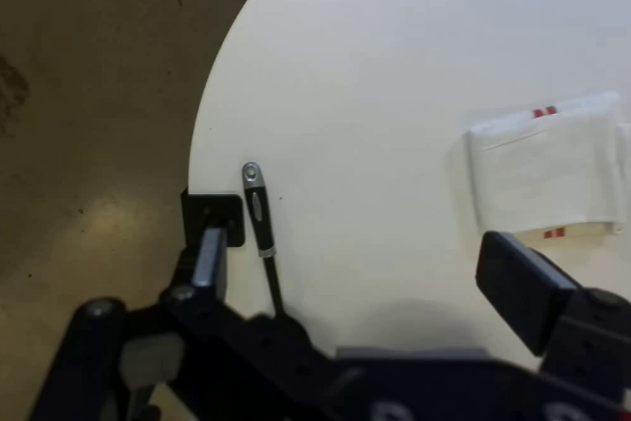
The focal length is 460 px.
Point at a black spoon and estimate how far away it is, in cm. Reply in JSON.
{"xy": [251, 172], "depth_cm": 61.2}
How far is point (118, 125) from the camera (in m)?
1.387
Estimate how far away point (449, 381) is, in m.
0.089
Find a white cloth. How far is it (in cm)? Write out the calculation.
Position in the image: (550, 160)
Endpoints: (549, 105), (552, 228)
Size in the image = √((552 - 549)² + (228 - 105)²) = 123 px
Physical size ≈ 15.4 cm
Distance from the camera = focal length · physical size / size in the image = 460 · 15.4 / 123 = 57.6 cm
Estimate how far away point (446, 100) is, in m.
0.568
